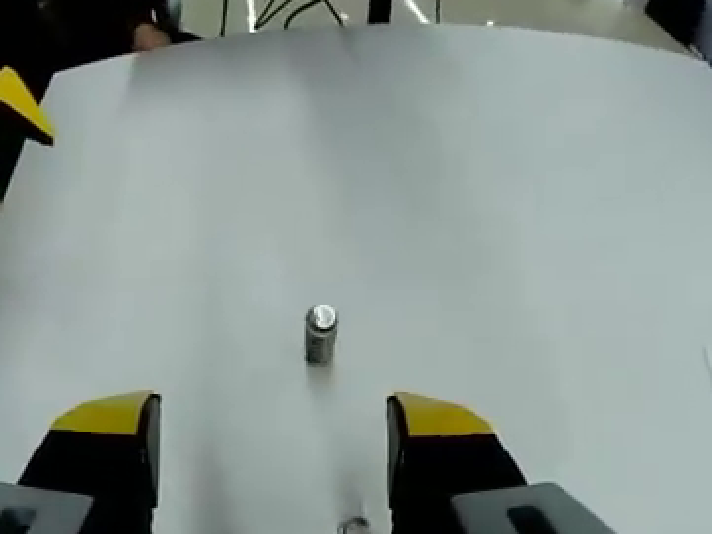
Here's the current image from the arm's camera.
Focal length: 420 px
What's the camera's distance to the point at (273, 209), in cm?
~28.6 cm

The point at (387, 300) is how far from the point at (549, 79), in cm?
~35.2 cm

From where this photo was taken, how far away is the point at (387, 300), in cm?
~26.1 cm

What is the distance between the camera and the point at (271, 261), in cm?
~26.6 cm

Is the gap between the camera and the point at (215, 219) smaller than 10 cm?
no

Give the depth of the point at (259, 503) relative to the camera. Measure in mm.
~192 mm

